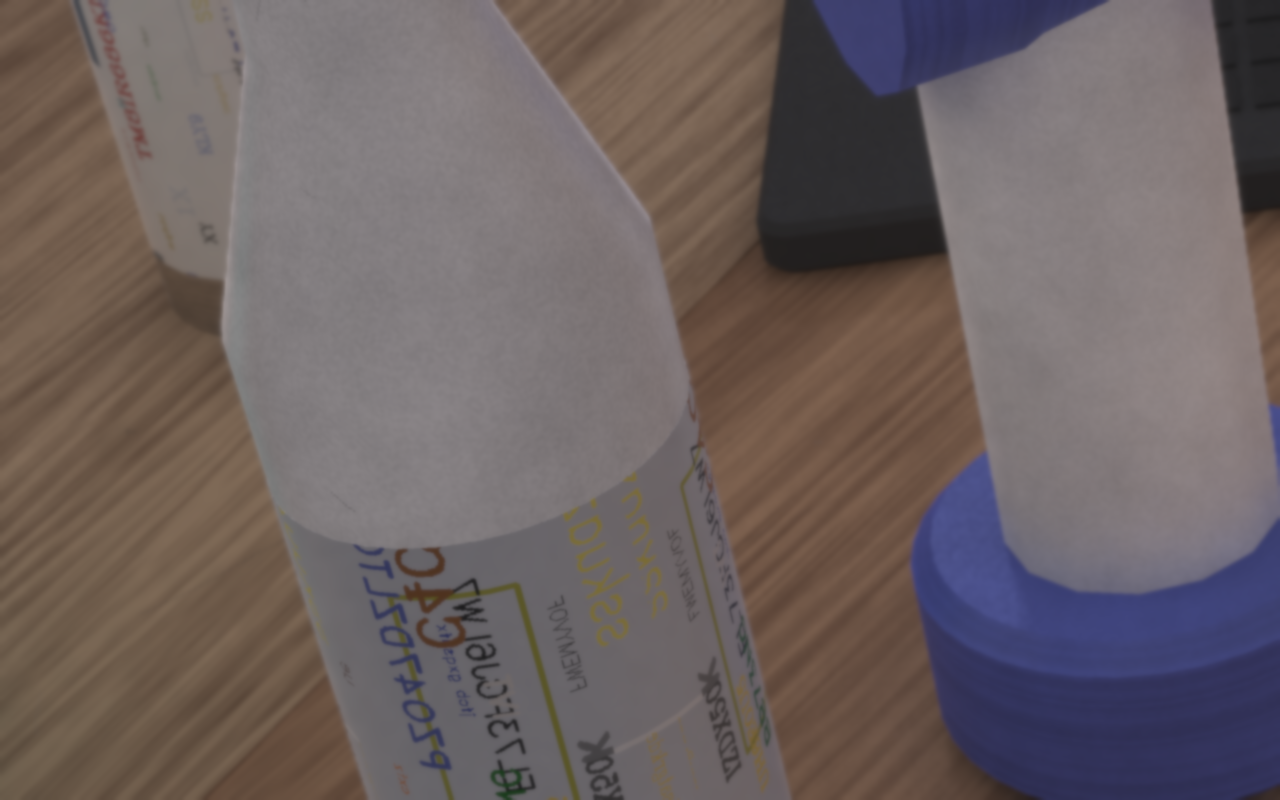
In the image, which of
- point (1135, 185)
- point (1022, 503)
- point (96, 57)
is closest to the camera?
point (1135, 185)

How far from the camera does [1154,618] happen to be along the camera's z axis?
1.848 feet

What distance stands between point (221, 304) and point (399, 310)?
31.2 cm

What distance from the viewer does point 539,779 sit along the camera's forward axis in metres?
0.495

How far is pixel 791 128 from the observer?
773 millimetres

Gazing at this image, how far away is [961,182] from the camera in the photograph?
542 millimetres

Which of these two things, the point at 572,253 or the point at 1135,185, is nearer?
the point at 572,253

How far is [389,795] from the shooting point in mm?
510

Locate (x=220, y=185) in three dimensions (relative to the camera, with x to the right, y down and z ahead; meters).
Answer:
(-0.087, -0.044, 0.747)

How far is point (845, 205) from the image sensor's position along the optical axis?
740 mm

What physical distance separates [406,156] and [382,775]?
99 millimetres

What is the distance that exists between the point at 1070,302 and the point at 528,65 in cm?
11.1

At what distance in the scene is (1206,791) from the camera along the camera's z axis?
570 mm

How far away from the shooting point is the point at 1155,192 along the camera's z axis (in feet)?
1.751

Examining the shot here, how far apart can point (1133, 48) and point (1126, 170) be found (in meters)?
0.019

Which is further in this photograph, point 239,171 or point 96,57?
point 96,57

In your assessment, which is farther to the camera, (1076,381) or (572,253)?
(1076,381)

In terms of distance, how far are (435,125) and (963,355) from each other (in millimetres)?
265

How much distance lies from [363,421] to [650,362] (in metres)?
0.040

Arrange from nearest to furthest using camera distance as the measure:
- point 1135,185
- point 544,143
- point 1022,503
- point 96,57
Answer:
point 544,143 → point 1135,185 → point 1022,503 → point 96,57

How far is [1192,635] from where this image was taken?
1.832 feet

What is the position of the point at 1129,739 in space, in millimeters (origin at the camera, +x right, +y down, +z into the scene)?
(76, 53, 566)

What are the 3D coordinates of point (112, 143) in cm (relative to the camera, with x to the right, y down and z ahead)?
(-12.6, -6.1, 86.3)
